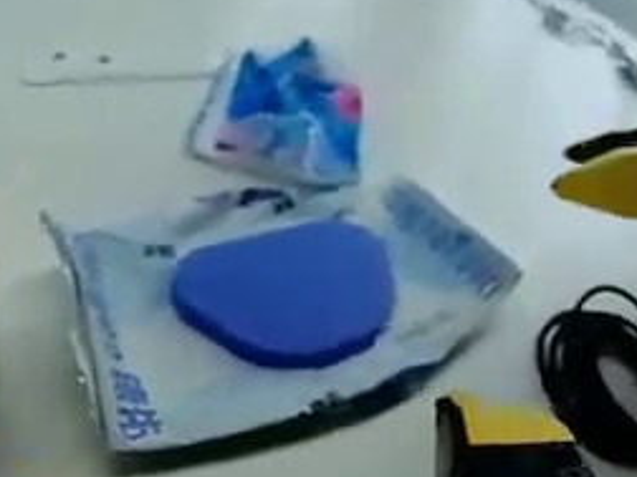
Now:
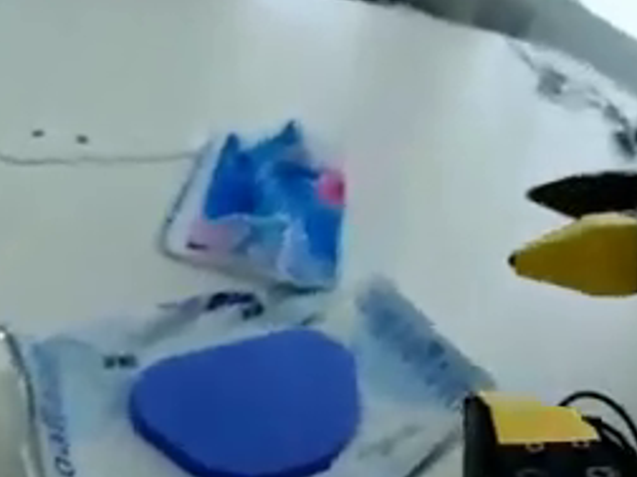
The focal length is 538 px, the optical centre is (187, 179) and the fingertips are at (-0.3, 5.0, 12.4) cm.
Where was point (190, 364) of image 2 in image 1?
[227, 253]
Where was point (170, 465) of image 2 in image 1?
[216, 347]
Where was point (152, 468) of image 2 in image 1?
[199, 350]
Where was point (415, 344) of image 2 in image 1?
[442, 235]
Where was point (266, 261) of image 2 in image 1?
[293, 160]
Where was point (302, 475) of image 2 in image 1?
[344, 355]
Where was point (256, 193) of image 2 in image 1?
[277, 99]
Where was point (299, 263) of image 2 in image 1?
[325, 162]
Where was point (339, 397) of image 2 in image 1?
[375, 282]
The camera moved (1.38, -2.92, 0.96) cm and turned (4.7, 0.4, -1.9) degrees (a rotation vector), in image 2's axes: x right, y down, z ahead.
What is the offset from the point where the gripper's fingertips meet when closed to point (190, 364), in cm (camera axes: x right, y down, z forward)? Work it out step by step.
In image 1: (227, 253)
Lens distortion: too large to triangulate
Depth ≈ 22.9 cm
Right of the camera ≈ 0.1 cm
Down from the camera ≈ 8.2 cm
Offset = (right, down, depth) − fingertips = (0.1, 8.2, 22.9) − (-0.3, 5.0, 12.4) = (0.4, 3.2, 10.5) cm
If I closed now, would that point be between the fingertips? no
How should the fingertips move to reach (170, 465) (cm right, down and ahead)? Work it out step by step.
In image 1: (216, 347)
Lens distortion: too large to triangulate
Depth ≈ 18.8 cm
Right of the camera ≈ -0.7 cm
Down from the camera ≈ 11.1 cm
Offset = (right, down, depth) − fingertips = (-0.7, 11.1, 18.8) − (-0.3, 5.0, 12.4) = (-0.4, 6.1, 6.4) cm
If I closed now, would that point be between the fingertips? no
